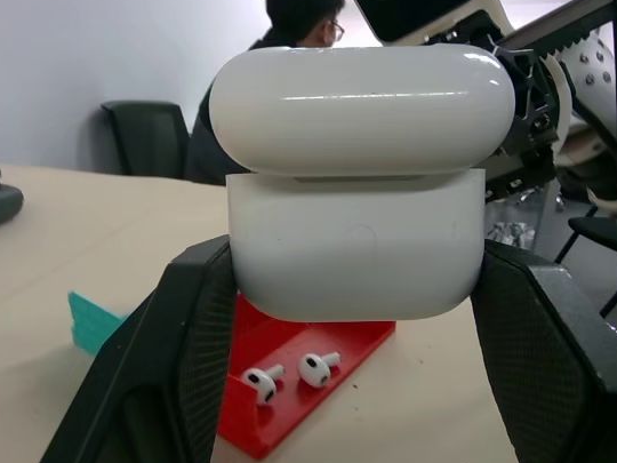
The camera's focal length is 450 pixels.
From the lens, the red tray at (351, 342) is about 31.4 cm away.
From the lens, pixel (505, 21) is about 16.3 cm away.
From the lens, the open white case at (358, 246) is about 8.4 cm away.
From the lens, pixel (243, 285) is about 9.2 cm away.
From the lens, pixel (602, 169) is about 23.8 cm away.
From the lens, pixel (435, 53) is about 7.7 cm away.
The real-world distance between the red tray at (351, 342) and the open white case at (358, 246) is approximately 24.3 cm.
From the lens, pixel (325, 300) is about 8.8 cm away.
